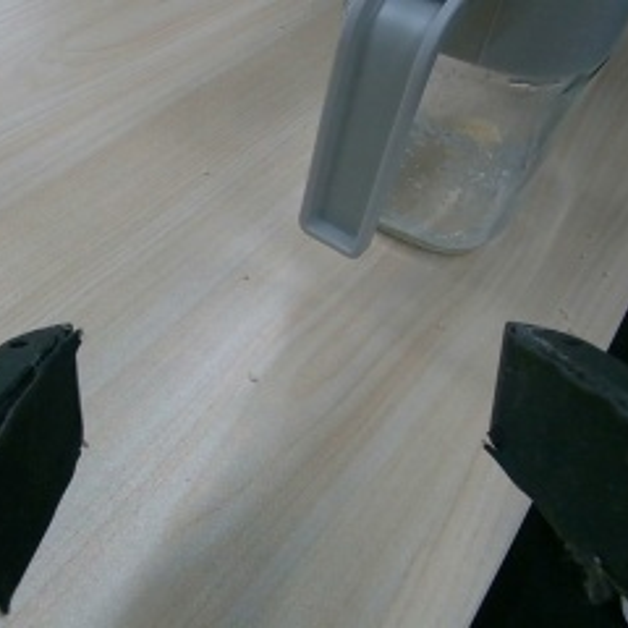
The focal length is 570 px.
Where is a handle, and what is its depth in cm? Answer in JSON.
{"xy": [396, 30], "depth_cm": 12.8}
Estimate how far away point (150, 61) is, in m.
0.265
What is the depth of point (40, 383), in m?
0.080
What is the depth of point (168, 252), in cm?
19.5
